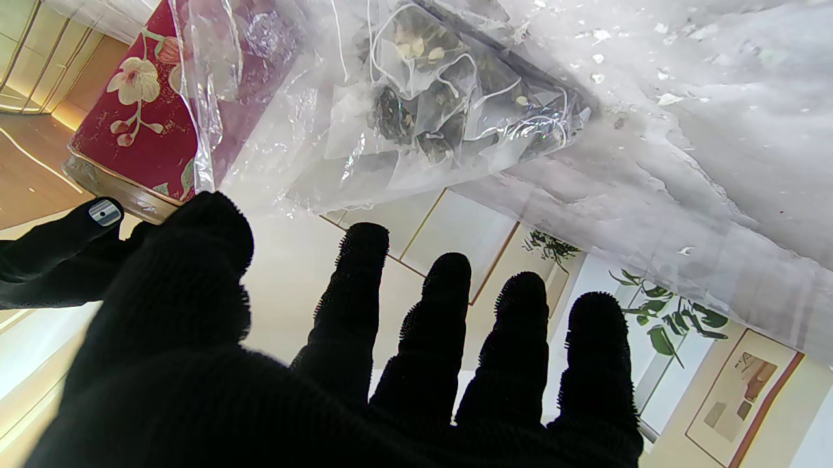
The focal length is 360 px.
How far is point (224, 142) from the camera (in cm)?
17.8
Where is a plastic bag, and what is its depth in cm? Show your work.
Position in the image: (400, 109)
Opposite edges: (189, 106), (587, 106)
Apparent size = 587 - 189 = 398 px
Physical size: about 21.0 cm
Distance = focal length * physical size / apparent size = 360 * 21.0 / 398 = 19.0 cm
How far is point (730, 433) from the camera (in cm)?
42.3
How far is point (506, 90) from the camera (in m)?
0.194
